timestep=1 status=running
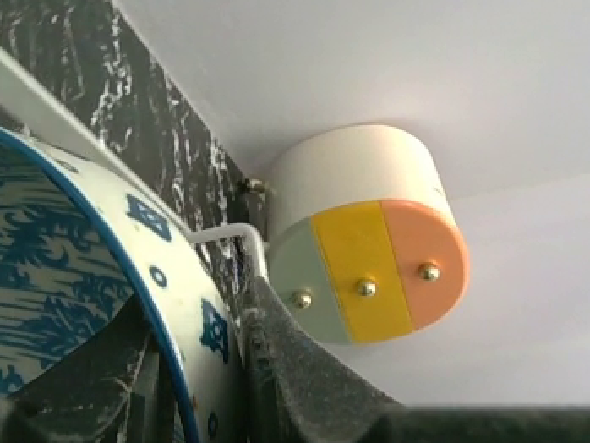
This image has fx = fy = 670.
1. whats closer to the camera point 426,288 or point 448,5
Point 448,5.
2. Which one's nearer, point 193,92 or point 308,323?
Point 193,92.
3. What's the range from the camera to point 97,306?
6.5 inches.
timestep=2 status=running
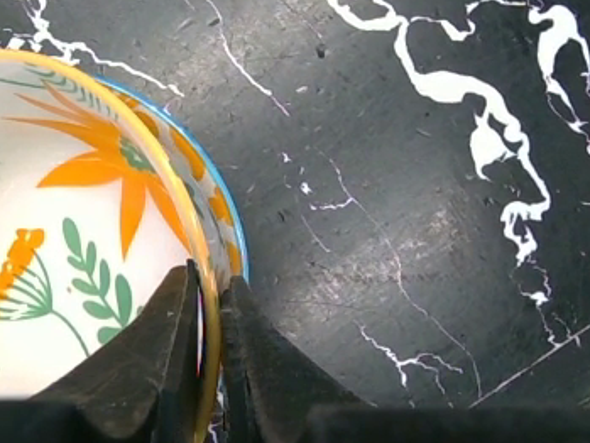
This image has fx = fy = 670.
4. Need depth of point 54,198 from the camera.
7.1 inches.
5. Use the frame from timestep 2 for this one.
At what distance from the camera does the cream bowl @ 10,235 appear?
7.0 inches.
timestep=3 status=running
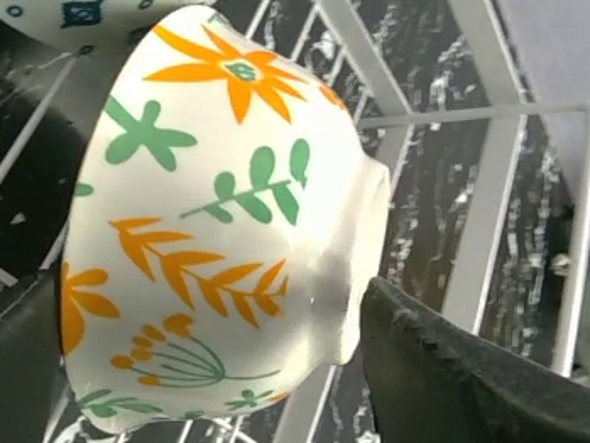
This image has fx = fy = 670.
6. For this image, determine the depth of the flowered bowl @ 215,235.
5.0 inches.
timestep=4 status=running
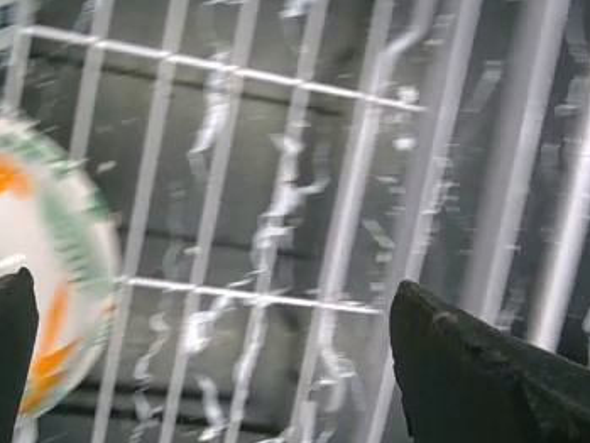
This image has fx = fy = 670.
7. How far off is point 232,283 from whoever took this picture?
11.9 inches.
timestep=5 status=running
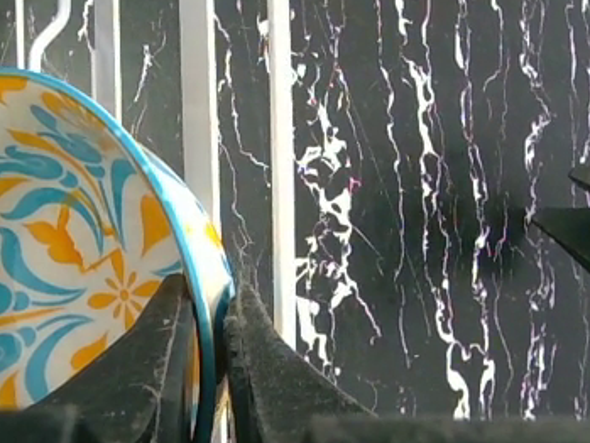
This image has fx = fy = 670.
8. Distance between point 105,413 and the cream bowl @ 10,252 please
4.9 inches.
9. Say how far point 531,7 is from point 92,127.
20.1 inches.
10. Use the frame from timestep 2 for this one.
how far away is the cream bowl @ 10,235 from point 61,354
1.4 inches.
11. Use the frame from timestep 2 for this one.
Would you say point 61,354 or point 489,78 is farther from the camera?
Point 489,78.
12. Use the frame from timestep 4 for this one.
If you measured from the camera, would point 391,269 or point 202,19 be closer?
Point 202,19.
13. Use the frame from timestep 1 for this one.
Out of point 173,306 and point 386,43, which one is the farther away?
Point 386,43.
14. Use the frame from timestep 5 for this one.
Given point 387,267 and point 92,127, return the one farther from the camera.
Point 387,267.
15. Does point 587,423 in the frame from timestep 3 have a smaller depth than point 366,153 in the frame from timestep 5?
Yep.
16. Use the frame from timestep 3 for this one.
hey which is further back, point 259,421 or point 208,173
Point 259,421.
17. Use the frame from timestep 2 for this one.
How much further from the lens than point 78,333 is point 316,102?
2.6 inches.
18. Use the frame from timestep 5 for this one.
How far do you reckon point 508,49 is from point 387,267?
9.0 inches.
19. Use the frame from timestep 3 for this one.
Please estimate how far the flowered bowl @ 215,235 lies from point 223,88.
1.2 inches.
